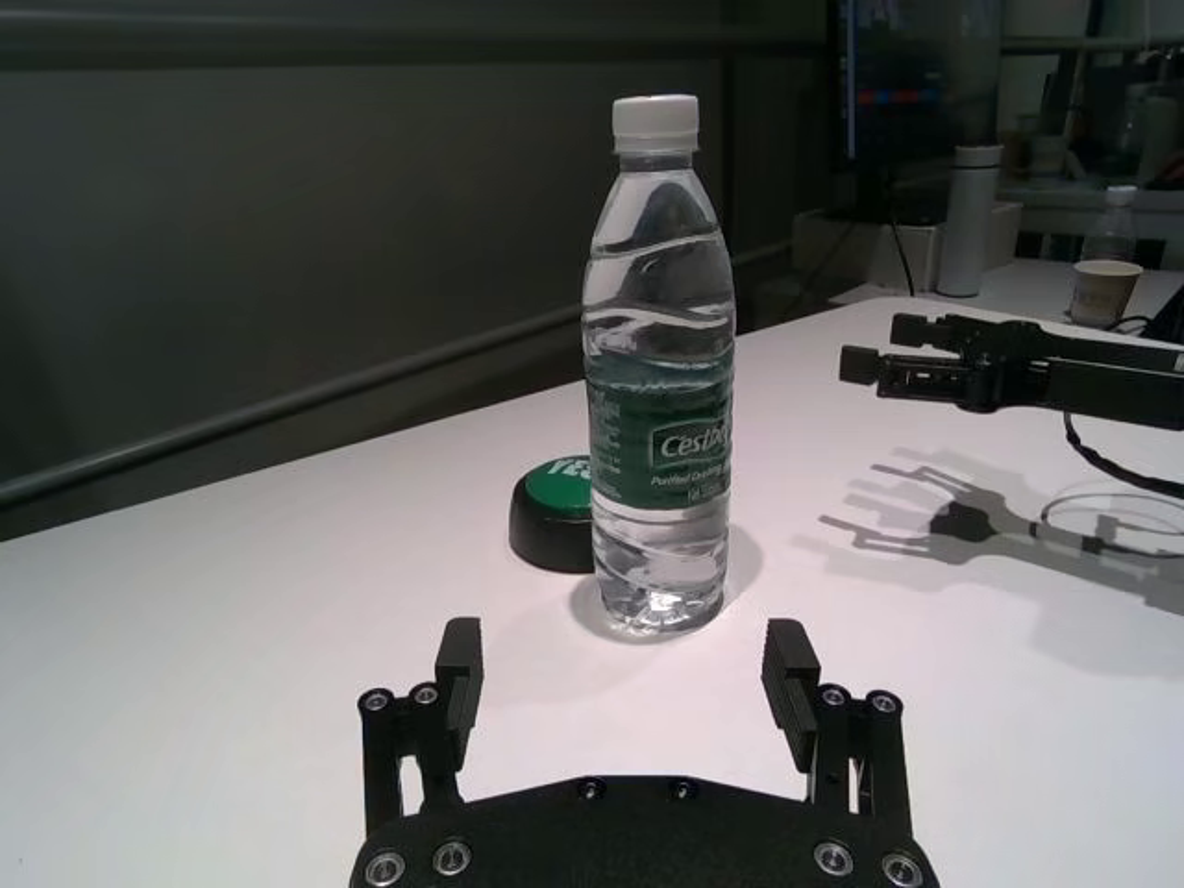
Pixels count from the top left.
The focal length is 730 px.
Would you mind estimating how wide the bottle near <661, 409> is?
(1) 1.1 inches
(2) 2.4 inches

2

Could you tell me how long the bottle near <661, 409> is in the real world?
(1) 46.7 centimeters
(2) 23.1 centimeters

2

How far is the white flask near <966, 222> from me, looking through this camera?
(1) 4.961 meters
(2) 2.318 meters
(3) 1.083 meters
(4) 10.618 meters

3

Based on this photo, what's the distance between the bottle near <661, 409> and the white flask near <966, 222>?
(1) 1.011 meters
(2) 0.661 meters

1

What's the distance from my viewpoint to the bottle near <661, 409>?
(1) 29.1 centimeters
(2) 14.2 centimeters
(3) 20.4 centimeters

1

